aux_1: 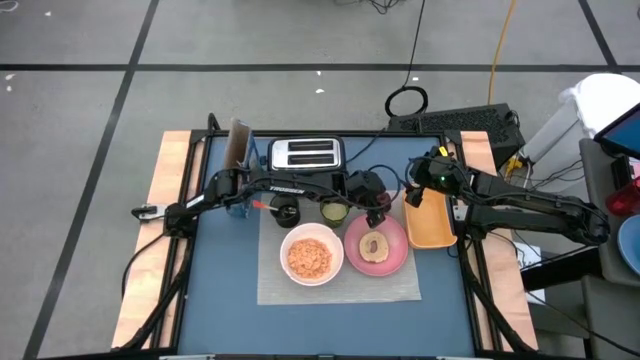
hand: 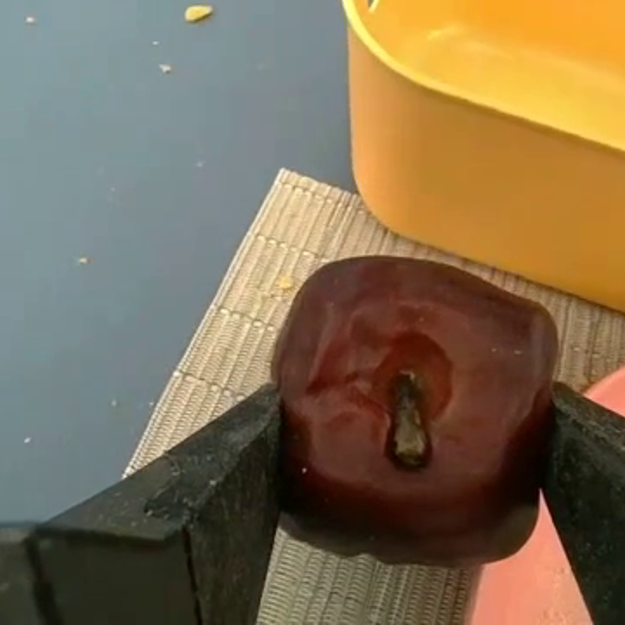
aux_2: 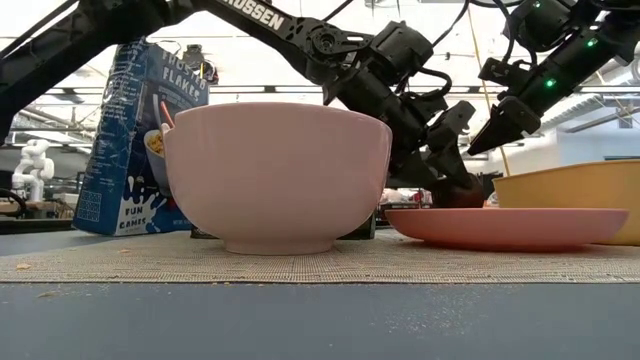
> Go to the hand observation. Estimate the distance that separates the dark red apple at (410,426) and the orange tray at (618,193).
0.09 meters.
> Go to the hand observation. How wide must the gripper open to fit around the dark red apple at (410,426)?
0.05 meters.
